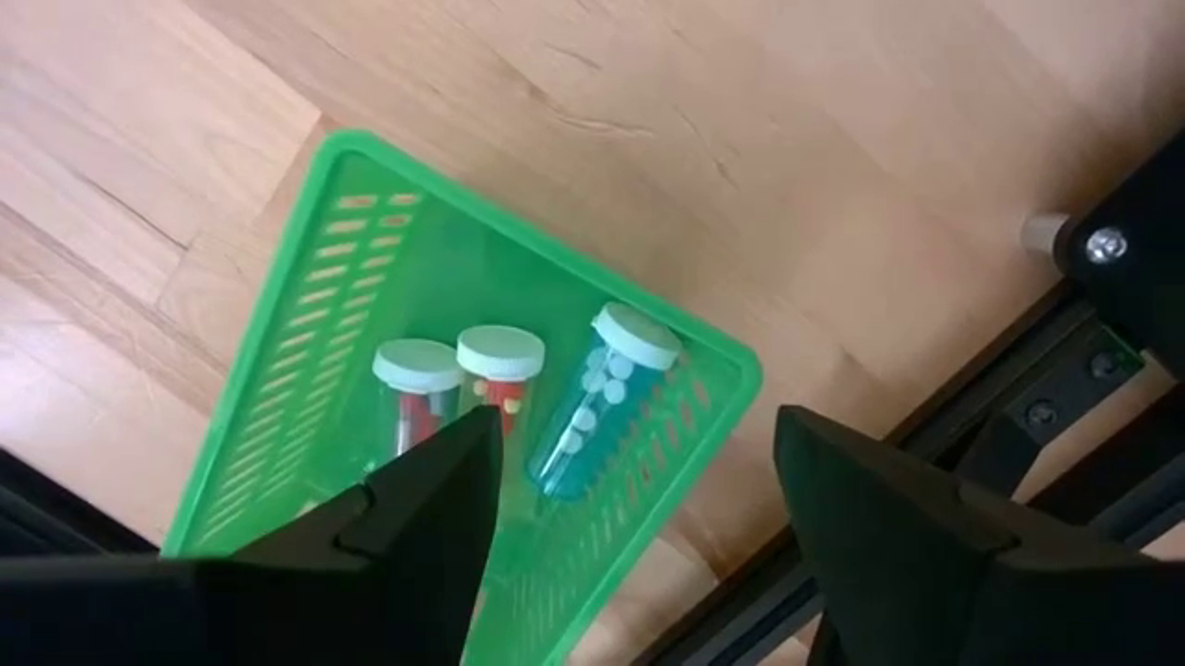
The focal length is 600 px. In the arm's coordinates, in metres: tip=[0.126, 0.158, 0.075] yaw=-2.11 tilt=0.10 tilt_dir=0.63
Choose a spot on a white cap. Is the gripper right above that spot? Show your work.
White cap: at (639, 339)
Where the gripper would land: (649, 315)
Gap right in the image: about -0.002 m
Gap up in the image: about -0.005 m
Image right, in the arm's axes = (cos(yaw), sin(yaw)) = (cos(-2.11), sin(-2.11)) = (-0.513, -0.858)
Image up, in the arm's axes = (-sin(yaw), cos(yaw)) = (0.858, -0.513)
Move = gap right * image right + gap up * image up = -0.002 * (-0.513, -0.858) + (-0.005) * (0.858, -0.513) = (-0.003, 0.004) m
New position = tip + move = (0.126, 0.158) + (-0.003, 0.004) = (0.123, 0.162) m
Distance to move = sqrt((-0.003)^2 + 0.004^2) = 0.005 m
Lined up (within 0.02 m)? 0.005 < 0.02, so yes
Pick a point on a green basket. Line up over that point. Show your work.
Green basket: at (410, 261)
Where the gripper would land: (649, 315)
Gap right in the image: about -0.076 m
Gap up in the image: about 0.012 m
Image right, in the arm's axes = (cos(yaw), sin(yaw)) = (cos(-2.11), sin(-2.11)) = (-0.513, -0.858)
Image up, in the arm's axes = (-sin(yaw), cos(yaw)) = (0.858, -0.513)
Move = gap right * image right + gap up * image up = -0.076 * (-0.513, -0.858) + 0.012 * (0.858, -0.513) = (0.049, 0.059) m
New position = tip + move = (0.126, 0.158) + (0.049, 0.059) = (0.175, 0.217) m
Distance to move = sqrt(0.049^2 + 0.059^2) = 0.077 m
Lined up already (within 0.02 m)? 0.077 >= 0.02, so no
